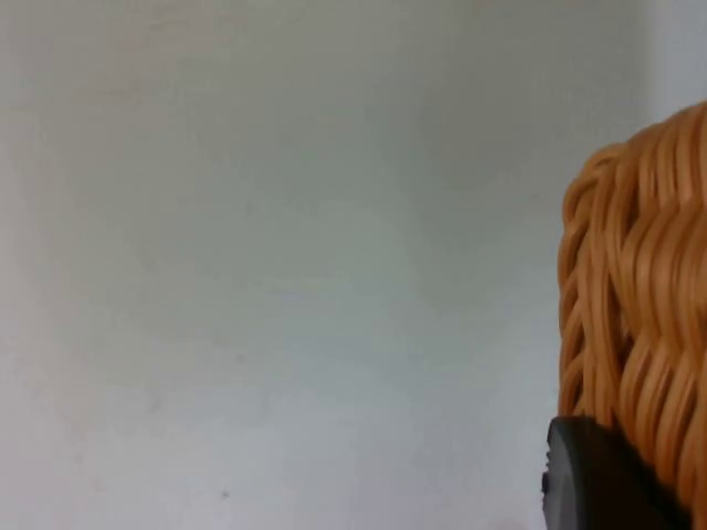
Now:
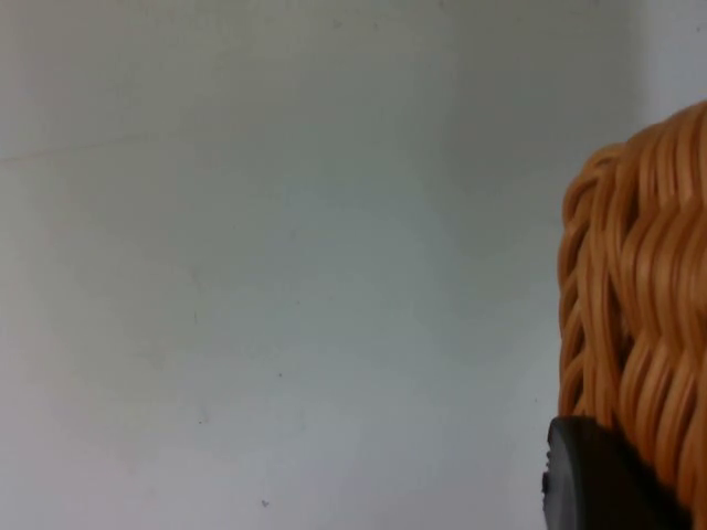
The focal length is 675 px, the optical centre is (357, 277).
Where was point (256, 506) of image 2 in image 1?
[211, 500]
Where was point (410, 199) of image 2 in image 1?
[381, 175]
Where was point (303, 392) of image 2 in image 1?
[263, 380]
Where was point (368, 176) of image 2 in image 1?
[336, 149]
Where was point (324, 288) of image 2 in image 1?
[287, 269]
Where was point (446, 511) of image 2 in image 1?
[413, 503]
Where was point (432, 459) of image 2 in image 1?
[399, 450]
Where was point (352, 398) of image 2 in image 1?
[316, 386]
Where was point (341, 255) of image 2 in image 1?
[306, 234]
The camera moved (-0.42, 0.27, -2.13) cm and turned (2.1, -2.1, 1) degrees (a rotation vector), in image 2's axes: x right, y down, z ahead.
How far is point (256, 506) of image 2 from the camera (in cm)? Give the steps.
In image 1: (211, 500)
Lens distortion: small
Corrected for the turn = (211, 500) rotated by (-2.1, 2.1, -1) degrees = (239, 528)
Disparity in y = 528 - 506 = 22 px
Pixels from centre = 528 - 277 = 251 px
Depth = (focal length · move down - pixels from centre · move ahead) / disparity = (675 · 0.27 - 251 · (-2.13)) / 22 = (182.25 - (-534.63)) / 22 = 716.88 / 22 = 32.6 cm
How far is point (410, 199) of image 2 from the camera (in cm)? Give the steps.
In image 1: (381, 175)
Lens distortion: small
Corrected for the turn = (381, 175) rotated by (-2.1, 2.1, -1) degrees = (404, 199)
Disparity in x = 404 - 410 = -6 px, too small to triangulate
Depth ≈ 34.8 cm
